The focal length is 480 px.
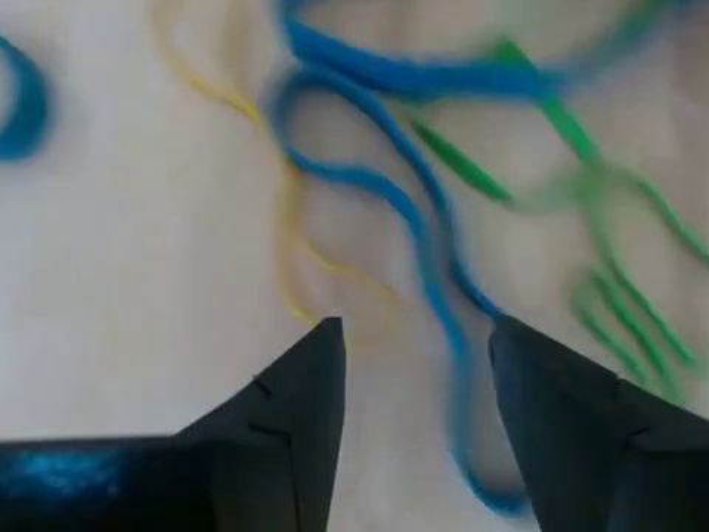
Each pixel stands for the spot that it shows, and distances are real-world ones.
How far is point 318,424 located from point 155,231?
0.115m

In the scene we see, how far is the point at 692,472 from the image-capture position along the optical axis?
0.047 m

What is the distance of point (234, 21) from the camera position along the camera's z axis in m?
0.173

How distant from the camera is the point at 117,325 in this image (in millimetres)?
164

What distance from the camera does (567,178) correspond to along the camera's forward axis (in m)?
0.158

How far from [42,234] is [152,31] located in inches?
3.24

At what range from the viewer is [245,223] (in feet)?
0.539

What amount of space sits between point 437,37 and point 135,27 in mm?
110

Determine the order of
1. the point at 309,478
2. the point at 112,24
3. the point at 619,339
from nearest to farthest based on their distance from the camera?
1. the point at 309,478
2. the point at 619,339
3. the point at 112,24

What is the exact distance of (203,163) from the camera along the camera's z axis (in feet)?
0.551

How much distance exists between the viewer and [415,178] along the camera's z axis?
16.2 cm

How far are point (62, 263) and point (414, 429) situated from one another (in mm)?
131

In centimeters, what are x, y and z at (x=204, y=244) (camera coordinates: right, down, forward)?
(-5.1, -0.7, 16.5)

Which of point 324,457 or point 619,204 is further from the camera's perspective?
point 619,204

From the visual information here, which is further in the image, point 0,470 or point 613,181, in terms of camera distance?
point 613,181

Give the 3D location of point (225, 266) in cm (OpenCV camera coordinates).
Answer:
(-4.3, 0.0, 16.3)

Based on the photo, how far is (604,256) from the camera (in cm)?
15.4

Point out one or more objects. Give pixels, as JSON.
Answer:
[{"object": "blue band", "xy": [414, 235]}]
